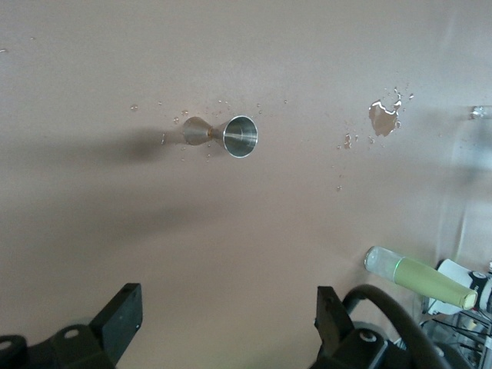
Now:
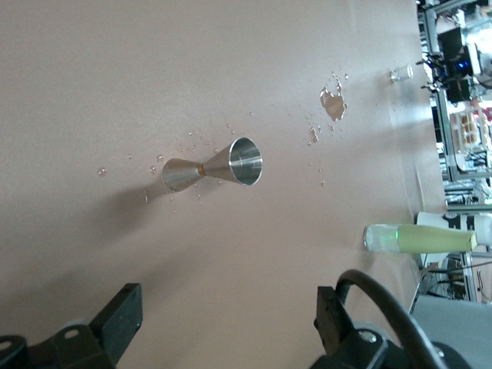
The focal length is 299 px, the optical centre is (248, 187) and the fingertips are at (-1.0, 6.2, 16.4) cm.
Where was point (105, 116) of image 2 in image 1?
[151, 65]
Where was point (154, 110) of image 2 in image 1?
[193, 72]
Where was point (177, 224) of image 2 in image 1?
[181, 170]
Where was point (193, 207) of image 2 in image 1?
[200, 162]
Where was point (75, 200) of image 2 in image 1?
[106, 123]
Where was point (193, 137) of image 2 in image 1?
[221, 105]
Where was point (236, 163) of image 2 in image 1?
[236, 136]
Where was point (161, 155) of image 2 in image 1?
[187, 111]
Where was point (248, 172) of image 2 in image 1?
[243, 147]
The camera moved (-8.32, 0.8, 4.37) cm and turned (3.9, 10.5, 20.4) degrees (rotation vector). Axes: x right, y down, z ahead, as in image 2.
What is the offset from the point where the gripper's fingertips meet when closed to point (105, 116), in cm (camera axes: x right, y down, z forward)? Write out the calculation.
Match in image 1: (151, 65)
Lens distortion: small
Corrected for the turn = (151, 65) rotated by (-3.9, -10.5, -20.4) degrees = (53, 132)
Shift in x = 53 - 105 = -52 px
Pixels from centre = 53 - 248 = -195 px
Depth = (focal length * move right - pixels from centre * move ahead) / shift = (299 * (-8.32) - (-195) * 4.37) / (-52) = (-2487.68 - (-852.15)) / (-52) = -1635.53 / (-52) = 31.5 cm
Right of the camera ~ -15.2 cm
Down from the camera ~ -7.6 cm
Offset = (right, down, depth) - fingertips = (-15.2, -7.6, 31.5) - (-1.0, 6.2, 16.4) = (-14.2, -13.8, 15.1) cm
Between the fingers? no
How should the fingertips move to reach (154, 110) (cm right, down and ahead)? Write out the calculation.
Match in image 1: (193, 72)
Lens distortion: small
Corrected for the turn = (193, 72) rotated by (-3.9, -10.5, -20.4) degrees = (101, 125)
Shift in x = 101 - 154 = -53 px
Pixels from centre = 101 - 248 = -147 px
Depth = (focal length * move right - pixels from centre * move ahead) / shift = (299 * (-8.32) - (-147) * 4.37) / (-53) = (-2487.68 - (-642.39)) / (-53) = -1845.29 / (-53) = 34.8 cm
Right of the camera ~ -11.1 cm
Down from the camera ~ -9.1 cm
Offset = (right, down, depth) - fingertips = (-11.1, -9.1, 34.8) - (-1.0, 6.2, 16.4) = (-10.1, -15.3, 18.4) cm
Between the fingers? no
